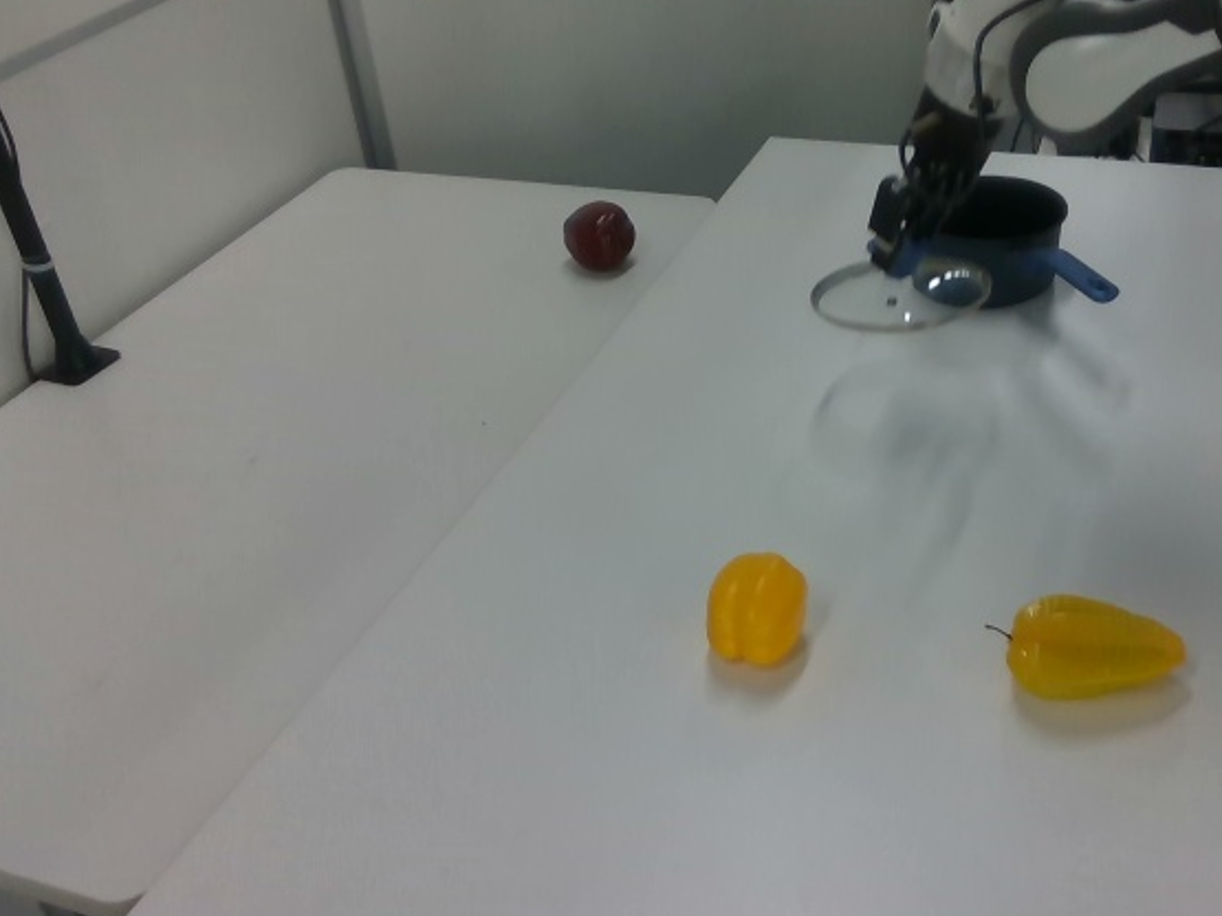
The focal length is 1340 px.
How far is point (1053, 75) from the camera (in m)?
0.960
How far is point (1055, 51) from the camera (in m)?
0.953
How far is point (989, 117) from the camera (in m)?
1.123
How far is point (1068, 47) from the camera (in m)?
0.947
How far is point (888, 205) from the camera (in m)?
1.172
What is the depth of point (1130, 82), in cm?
94.7
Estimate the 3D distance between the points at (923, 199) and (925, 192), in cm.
0.6
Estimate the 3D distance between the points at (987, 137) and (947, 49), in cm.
8.9
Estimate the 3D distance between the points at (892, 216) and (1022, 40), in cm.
22.3
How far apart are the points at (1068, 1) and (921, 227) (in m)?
0.332
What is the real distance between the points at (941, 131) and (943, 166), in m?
0.050
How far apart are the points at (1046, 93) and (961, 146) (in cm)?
16.9
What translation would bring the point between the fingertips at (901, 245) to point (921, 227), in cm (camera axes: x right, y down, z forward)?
2.0, -1.9, 1.0
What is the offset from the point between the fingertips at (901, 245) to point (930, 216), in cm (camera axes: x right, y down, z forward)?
2.6, -2.6, -0.3
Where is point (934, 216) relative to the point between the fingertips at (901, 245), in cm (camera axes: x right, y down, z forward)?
3.0, -2.6, -0.7
